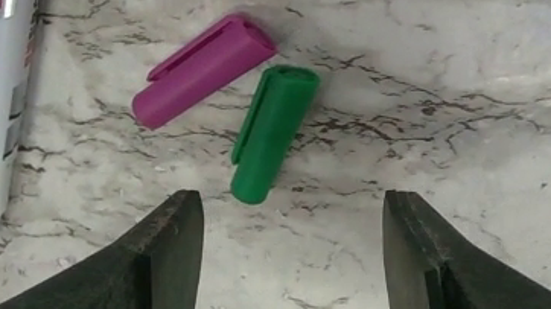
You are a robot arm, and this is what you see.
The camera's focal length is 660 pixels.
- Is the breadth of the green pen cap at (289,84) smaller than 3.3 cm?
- Yes
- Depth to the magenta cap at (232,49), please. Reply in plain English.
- It's 16.5 cm away.
